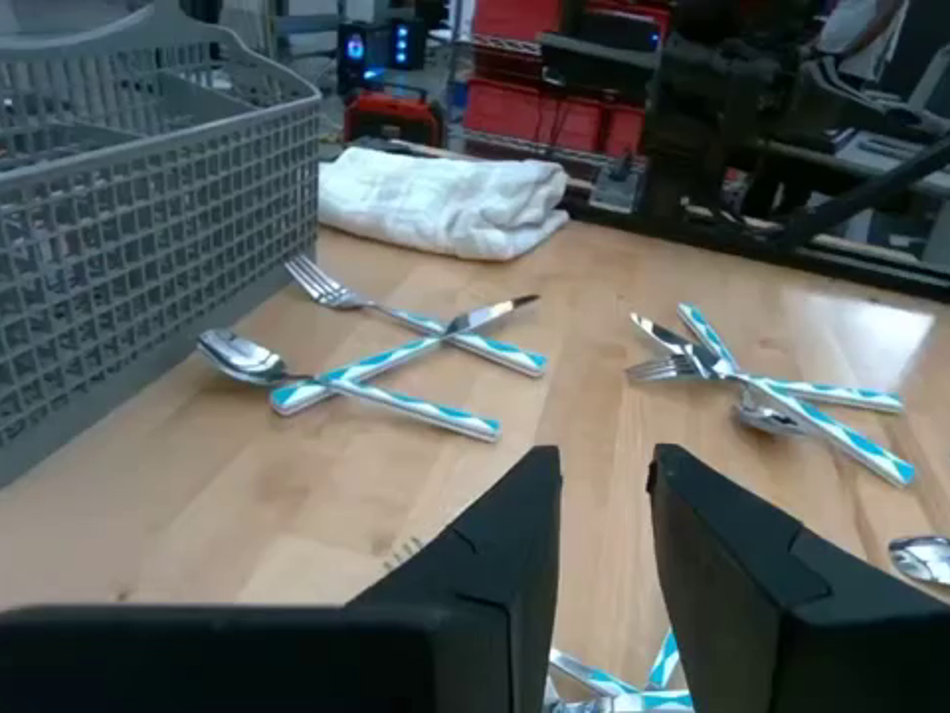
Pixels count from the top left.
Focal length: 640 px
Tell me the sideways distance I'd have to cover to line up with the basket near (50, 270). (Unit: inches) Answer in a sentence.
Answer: Centering the tool tip on the basket near (50, 270) calls for a sideways translation of 8.7 in to the left.
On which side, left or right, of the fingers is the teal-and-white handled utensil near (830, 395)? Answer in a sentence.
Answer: From the hand's current position, the teal-and-white handled utensil near (830, 395) is to the right.
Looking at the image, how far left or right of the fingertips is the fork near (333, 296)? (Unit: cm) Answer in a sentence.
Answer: The lateral offset of the fork near (333, 296) from the gripper fingertips is 17.4 cm to the left.
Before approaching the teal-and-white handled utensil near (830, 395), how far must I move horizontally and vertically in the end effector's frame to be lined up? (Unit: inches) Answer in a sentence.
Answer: The sideways and vertical offset from the gripper's axis to the teal-and-white handled utensil near (830, 395) is 7.6 in to the right and 5.1 in down.
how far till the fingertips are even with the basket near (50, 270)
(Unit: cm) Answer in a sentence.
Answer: Along the gripper's pointing direction, the basket near (50, 270) lies ahead of the fingertips by 16.4 cm.
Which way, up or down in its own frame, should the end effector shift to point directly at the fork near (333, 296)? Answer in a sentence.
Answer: For pointing at the fork near (333, 296), the required vertical shift in the gripper's frame is down.
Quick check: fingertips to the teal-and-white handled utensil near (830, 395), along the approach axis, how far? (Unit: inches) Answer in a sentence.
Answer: Measured along the approach axis, the fingertips are short of the teal-and-white handled utensil near (830, 395) by 13.6 in.
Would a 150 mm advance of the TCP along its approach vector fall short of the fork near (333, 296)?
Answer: yes
